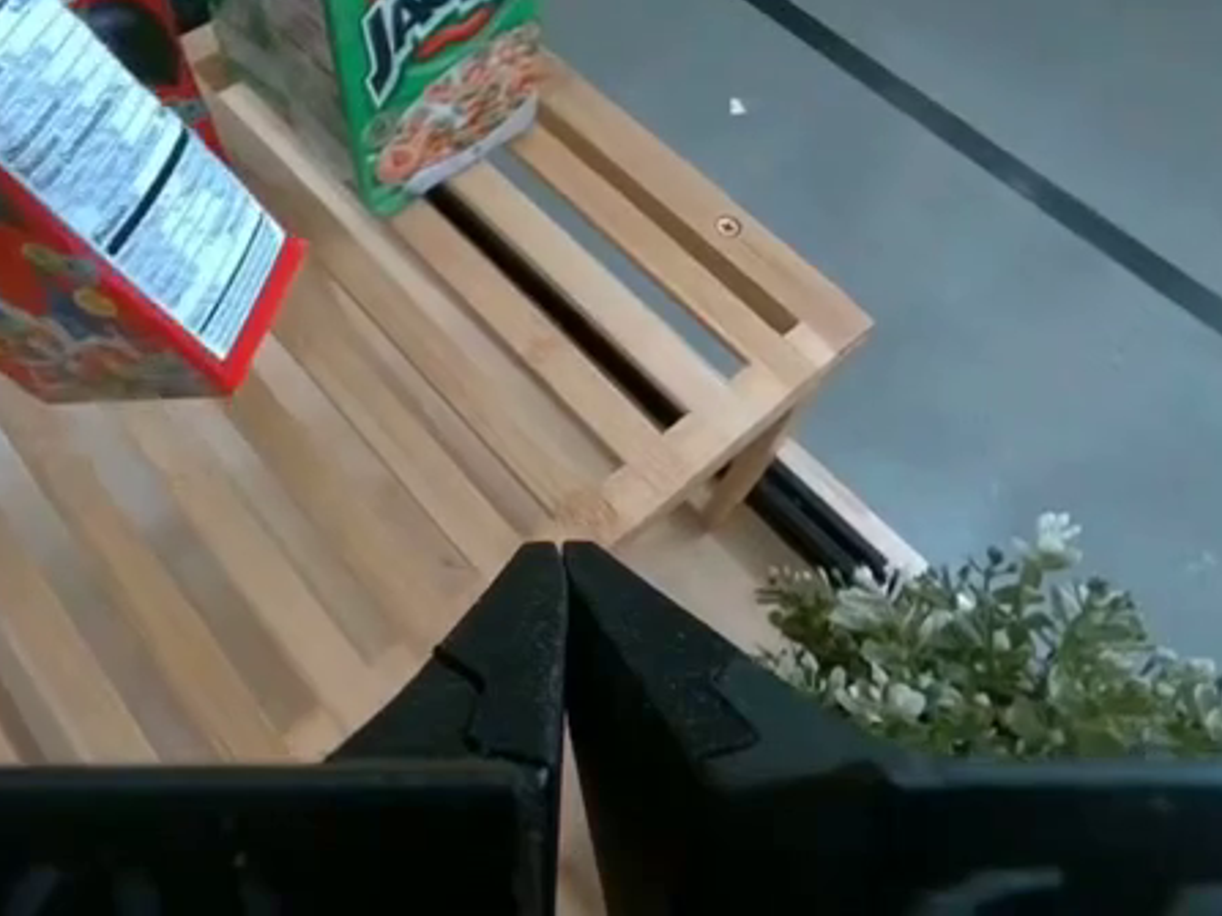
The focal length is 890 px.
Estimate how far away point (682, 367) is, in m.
0.27
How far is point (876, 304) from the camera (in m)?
1.48
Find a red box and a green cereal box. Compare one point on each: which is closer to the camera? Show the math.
Red box: at (25, 200), depth ≈ 15.0 cm
Green cereal box: at (373, 23), depth ≈ 23.5 cm
Compare the depths: 15.0 < 23.5
Closer to the camera: red box
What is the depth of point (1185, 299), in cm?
150.0
